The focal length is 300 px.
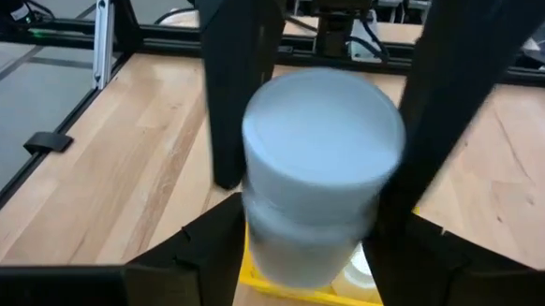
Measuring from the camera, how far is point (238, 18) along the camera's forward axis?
6.7 centimetres

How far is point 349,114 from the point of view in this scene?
7.1 cm

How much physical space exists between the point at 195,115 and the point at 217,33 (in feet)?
1.264

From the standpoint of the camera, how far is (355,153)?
6.5cm

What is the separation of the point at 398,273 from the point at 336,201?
0.029 meters

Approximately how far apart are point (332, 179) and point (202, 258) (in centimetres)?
3.1

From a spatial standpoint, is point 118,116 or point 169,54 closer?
point 118,116

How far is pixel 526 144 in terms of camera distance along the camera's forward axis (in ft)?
1.309

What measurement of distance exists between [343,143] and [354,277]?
0.203 m

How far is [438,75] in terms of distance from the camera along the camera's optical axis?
0.198ft

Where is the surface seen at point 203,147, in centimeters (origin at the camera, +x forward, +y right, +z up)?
(40.0, -9.1, 0.7)

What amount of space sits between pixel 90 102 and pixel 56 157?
111mm

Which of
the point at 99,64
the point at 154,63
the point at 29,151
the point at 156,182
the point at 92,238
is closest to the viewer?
the point at 92,238

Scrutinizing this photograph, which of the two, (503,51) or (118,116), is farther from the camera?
(118,116)

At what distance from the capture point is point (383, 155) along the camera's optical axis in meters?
0.065

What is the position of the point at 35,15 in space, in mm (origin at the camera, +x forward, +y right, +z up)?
(582, -462, 267)

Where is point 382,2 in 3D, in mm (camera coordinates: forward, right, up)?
(1922, 698, 958)

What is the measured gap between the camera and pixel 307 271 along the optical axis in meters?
0.091

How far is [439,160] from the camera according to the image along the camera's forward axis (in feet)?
0.215

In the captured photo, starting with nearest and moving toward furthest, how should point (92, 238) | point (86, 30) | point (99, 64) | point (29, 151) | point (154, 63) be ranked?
point (92, 238) → point (29, 151) → point (99, 64) → point (154, 63) → point (86, 30)

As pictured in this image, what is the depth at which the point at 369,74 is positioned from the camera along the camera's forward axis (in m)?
0.501

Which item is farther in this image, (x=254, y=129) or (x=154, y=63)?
(x=154, y=63)

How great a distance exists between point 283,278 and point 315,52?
463 millimetres
